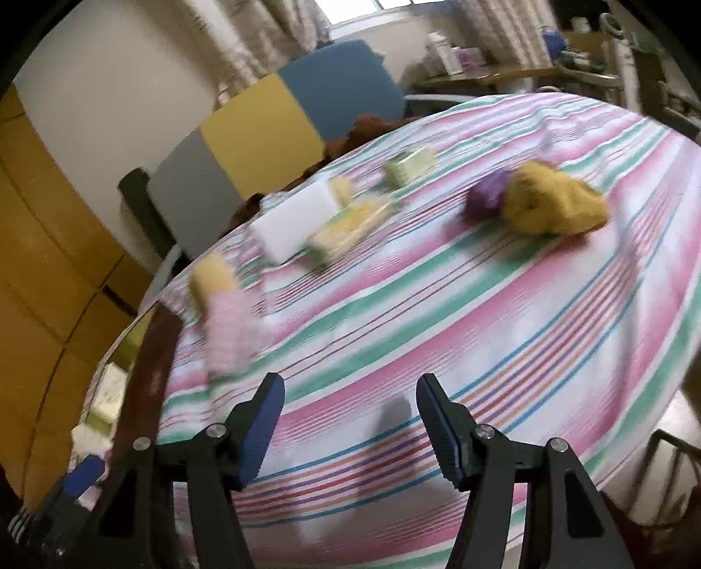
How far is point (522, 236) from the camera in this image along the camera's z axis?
0.538 feet

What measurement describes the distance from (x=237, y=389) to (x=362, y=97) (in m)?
1.03

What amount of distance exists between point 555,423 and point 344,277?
190mm

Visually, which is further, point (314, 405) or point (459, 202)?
point (459, 202)

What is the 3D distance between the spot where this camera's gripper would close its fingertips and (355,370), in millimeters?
33

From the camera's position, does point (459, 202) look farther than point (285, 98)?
No

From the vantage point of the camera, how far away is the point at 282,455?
0.472ft

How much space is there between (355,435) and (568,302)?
0.14 metres

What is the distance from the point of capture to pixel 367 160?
406 millimetres

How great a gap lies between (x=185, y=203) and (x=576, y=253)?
47.61 inches

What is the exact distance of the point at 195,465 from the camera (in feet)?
0.19

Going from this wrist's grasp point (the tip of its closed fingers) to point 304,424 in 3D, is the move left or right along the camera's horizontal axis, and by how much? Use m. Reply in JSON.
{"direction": "left", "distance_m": 0.028}

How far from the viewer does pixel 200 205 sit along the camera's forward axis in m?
0.93

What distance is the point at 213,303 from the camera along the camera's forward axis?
19.5cm

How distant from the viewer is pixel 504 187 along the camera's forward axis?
16.2 cm

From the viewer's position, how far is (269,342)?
0.707 ft

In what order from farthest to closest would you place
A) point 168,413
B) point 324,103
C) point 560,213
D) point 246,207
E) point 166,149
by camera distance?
point 166,149
point 324,103
point 246,207
point 168,413
point 560,213

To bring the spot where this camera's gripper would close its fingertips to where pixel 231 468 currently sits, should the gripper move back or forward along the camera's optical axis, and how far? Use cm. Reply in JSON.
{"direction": "back", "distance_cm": 6.6}

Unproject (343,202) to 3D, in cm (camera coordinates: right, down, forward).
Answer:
(-0.6, -12.3, 30.3)

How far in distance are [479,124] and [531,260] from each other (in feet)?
1.16

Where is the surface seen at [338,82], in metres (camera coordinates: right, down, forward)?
(-0.036, -0.834, 0.740)

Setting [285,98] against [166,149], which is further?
[166,149]

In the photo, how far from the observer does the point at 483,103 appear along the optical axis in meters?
0.39

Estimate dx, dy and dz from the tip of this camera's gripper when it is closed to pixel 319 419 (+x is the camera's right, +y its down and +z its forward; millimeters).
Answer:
(-18, 31, 21)

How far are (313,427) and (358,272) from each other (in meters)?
0.13

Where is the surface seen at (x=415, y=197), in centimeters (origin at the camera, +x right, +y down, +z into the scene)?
(7.3, -11.9, 26.9)

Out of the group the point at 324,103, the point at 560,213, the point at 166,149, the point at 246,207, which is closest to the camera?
the point at 560,213
